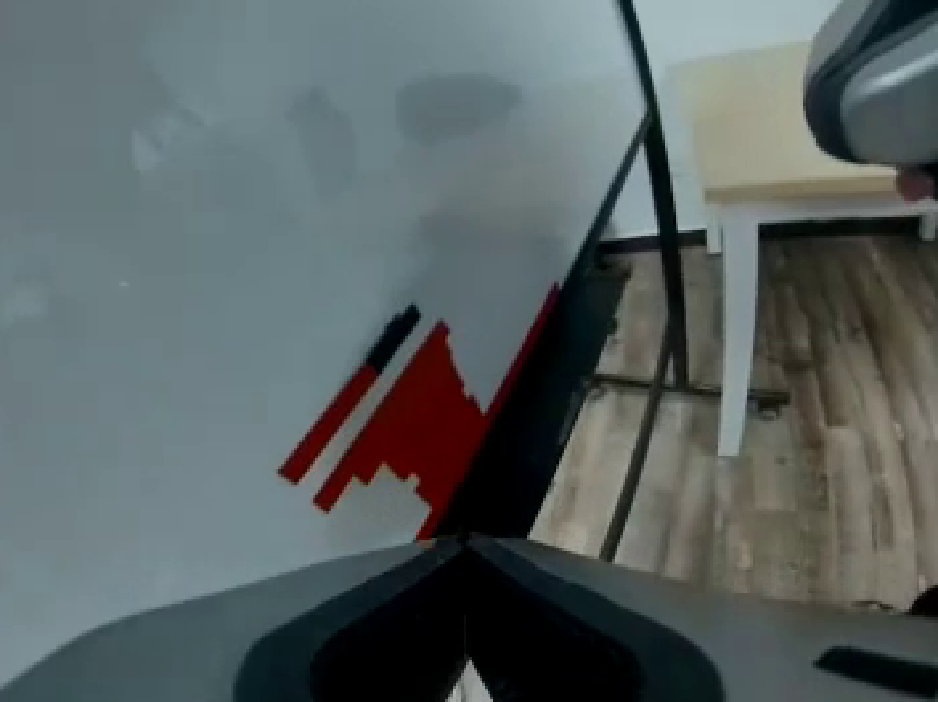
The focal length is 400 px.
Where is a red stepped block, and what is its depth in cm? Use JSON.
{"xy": [433, 433], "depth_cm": 20.4}
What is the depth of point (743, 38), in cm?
84.2
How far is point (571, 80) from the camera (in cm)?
32.2
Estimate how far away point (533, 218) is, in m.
0.273
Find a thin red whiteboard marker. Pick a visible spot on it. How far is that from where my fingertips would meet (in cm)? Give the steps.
Where the fingertips would meet: at (471, 523), depth ≈ 11.0 cm
Thin red whiteboard marker: at (353, 396), depth ≈ 16.4 cm
Ahead = object depth - fingertip depth = 16.4 - 11.0 = 5.4 cm
Right of the fingertips ≈ -4.6 cm
Down from the fingertips ≈ -3.0 cm
Straight-line distance = √(ahead² + right² + down²) = √(5.4² + (-4.6)² + (-3.0)²) = 7.7 cm
